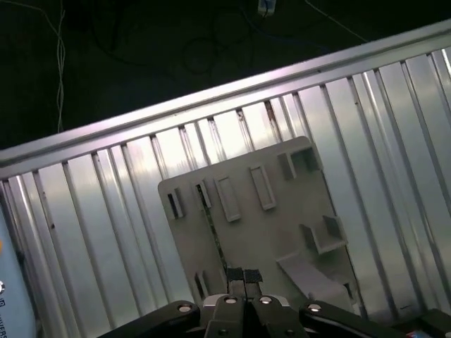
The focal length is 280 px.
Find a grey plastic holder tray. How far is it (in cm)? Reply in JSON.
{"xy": [282, 210], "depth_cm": 36.0}
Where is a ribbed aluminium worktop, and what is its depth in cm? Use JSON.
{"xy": [106, 232], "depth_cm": 36.0}
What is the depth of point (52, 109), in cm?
116.6
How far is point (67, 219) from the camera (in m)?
0.360
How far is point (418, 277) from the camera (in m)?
0.371
